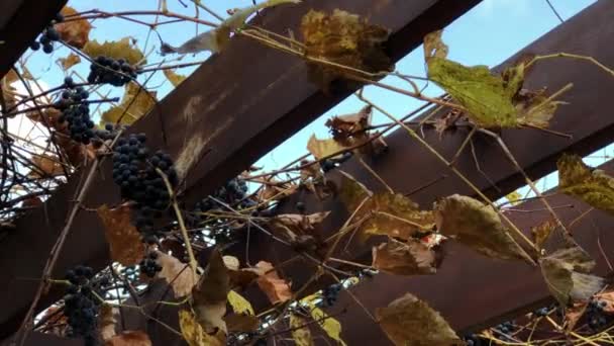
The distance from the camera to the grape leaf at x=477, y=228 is 159 centimetres.
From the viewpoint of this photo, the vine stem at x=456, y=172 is 171 centimetres away.
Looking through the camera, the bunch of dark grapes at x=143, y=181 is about 180 centimetres away.
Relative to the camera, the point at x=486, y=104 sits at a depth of 149 centimetres.
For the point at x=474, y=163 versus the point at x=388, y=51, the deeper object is the point at x=474, y=163.
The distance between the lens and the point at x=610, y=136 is 182 centimetres.
